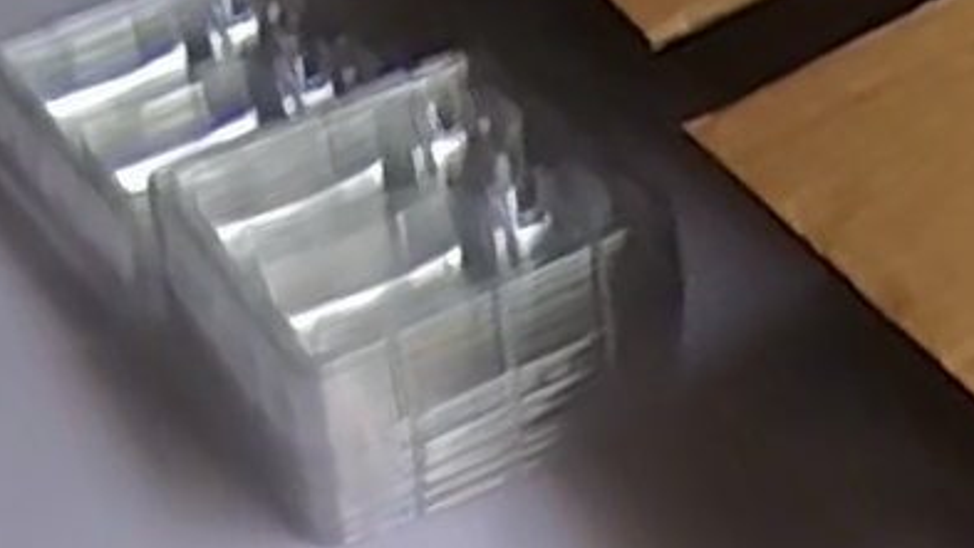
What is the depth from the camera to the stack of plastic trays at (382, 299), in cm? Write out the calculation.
Edge pixels: (239, 415), (636, 182)
True size across the line of sight ≈ 11.2 cm
Apparent size = √((636 - 239)² + (415 - 182)²) = 460 px
Focal length ≈ 1770 px
Distance = focal length · true size / apparent size = 1770 · 11.2 / 460 = 43.1 cm
